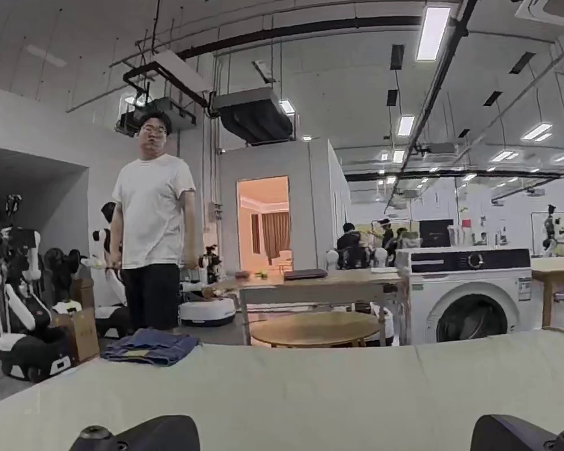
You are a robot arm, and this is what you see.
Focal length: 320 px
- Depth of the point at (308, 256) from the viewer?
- 6.34 m.
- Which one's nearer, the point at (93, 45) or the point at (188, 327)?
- The point at (188, 327).
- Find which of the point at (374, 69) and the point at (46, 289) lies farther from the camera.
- The point at (374, 69).
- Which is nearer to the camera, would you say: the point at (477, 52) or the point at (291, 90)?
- The point at (477, 52).
